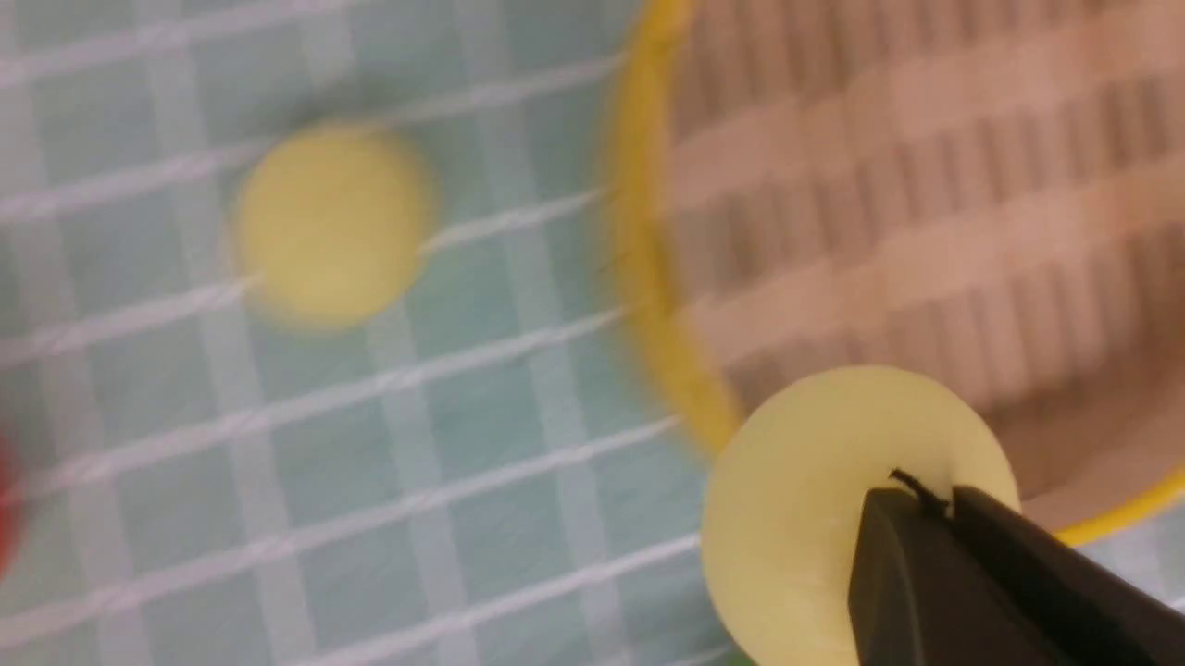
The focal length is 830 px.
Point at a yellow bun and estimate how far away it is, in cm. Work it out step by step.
Position in the image: (335, 200)
Edges: (289, 140), (381, 310)
Size in pixels = sqrt((381 - 289)**2 + (310 - 140)**2) = 193 px
Real size ~ 5.6 cm
Distance = focal length * real size / size in pixels = 830 * 5.6 / 193 = 24.1 cm
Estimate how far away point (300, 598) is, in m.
0.272
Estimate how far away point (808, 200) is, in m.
0.254
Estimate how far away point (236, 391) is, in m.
0.269
